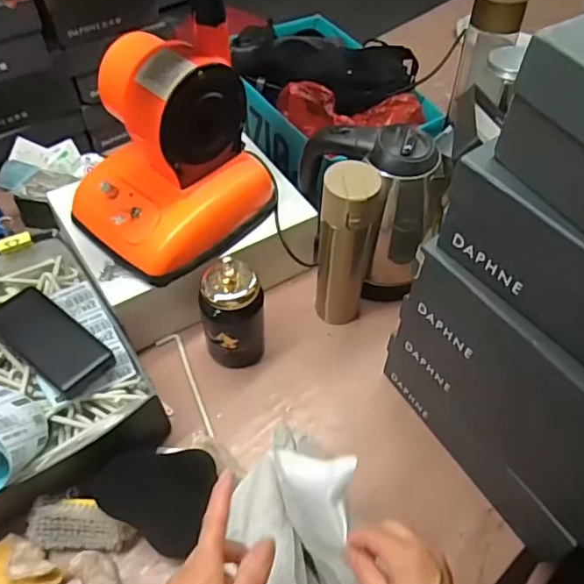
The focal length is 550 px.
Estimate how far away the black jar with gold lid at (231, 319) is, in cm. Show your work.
Opposite edges: (231, 257), (231, 368)
Actual size ~ 14.0 cm
Size in the image = 368 - 257 = 111 px
Distance = focal length * actual size / size in the image = 550 * 14.0 / 111 = 69.4 cm
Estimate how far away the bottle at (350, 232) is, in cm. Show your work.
Opposite edges: (356, 161), (341, 325)
Actual size ~ 21.0 cm
Size in the image = sqrt((356 - 341)**2 + (325 - 161)**2) = 165 px
Distance = focal length * actual size / size in the image = 550 * 21.0 / 165 = 70.0 cm
